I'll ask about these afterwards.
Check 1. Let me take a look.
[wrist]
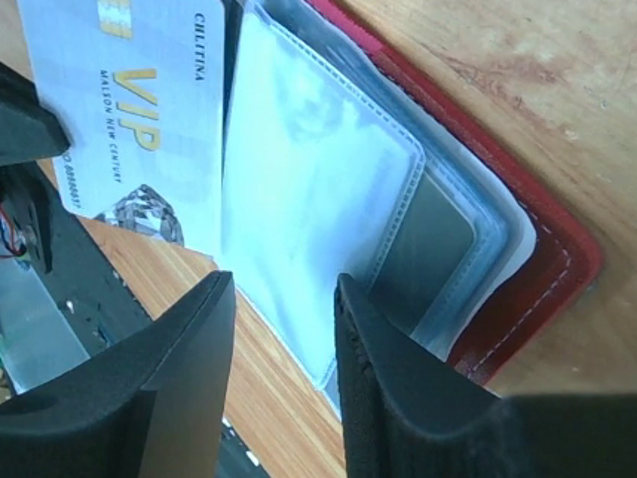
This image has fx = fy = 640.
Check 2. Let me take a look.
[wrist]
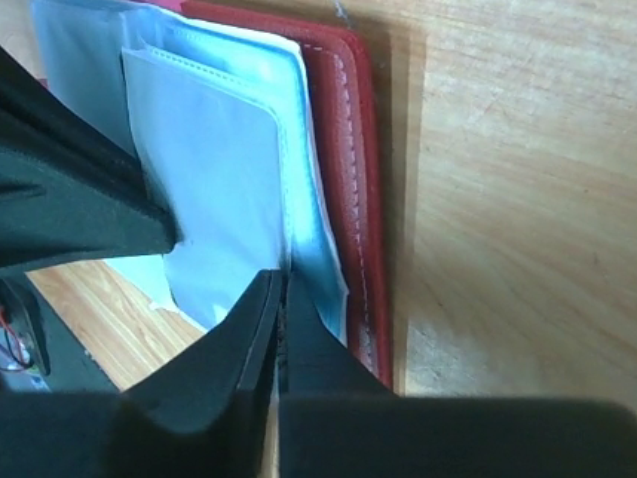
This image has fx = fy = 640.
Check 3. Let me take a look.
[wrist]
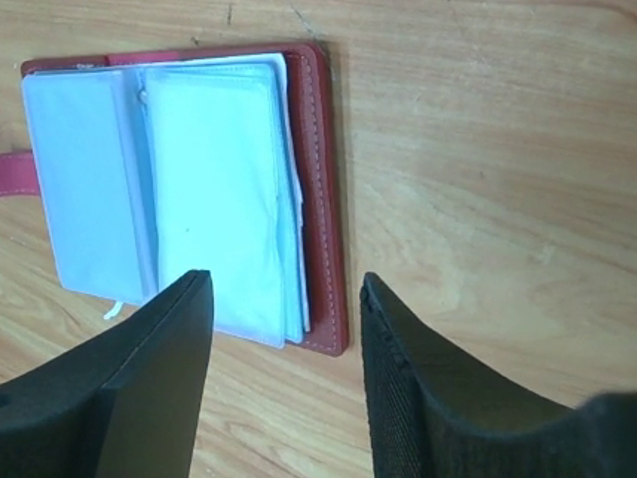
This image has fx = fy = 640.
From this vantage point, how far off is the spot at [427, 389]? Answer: About 8.0 cm.
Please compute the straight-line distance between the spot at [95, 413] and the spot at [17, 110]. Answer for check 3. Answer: ~26.0 cm
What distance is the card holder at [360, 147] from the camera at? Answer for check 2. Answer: Roughly 11.6 cm.
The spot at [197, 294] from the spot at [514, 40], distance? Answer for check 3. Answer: Estimated: 10.0 cm.
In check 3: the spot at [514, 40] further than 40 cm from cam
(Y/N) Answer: N
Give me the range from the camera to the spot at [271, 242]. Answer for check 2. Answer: That's 14.4 cm.
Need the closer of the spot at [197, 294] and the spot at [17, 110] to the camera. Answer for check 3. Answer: The spot at [197, 294] is in front.
